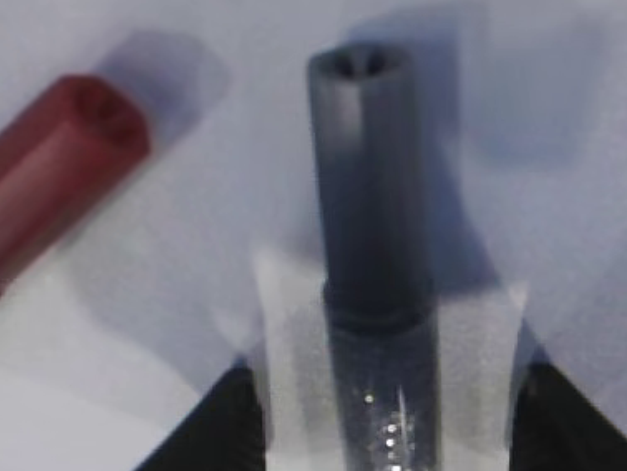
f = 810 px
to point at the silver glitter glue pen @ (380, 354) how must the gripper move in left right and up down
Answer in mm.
left by 1 millimeter and up by 17 millimeters
